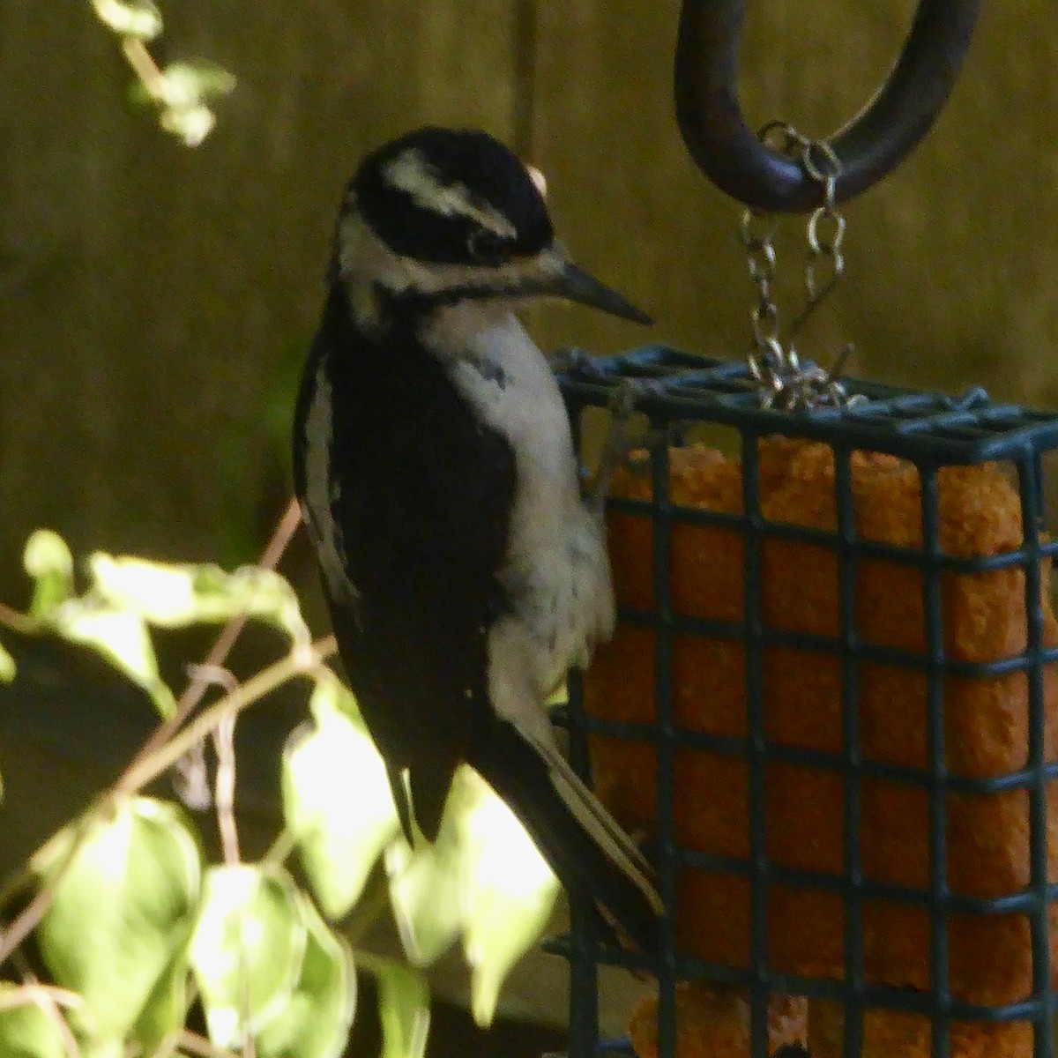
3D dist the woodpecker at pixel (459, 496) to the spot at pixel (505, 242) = 6.4 centimetres.
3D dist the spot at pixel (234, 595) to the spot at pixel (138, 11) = 20.1 centimetres.
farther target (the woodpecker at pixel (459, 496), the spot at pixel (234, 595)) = The spot at pixel (234, 595).
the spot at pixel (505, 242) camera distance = 55.9 centimetres.
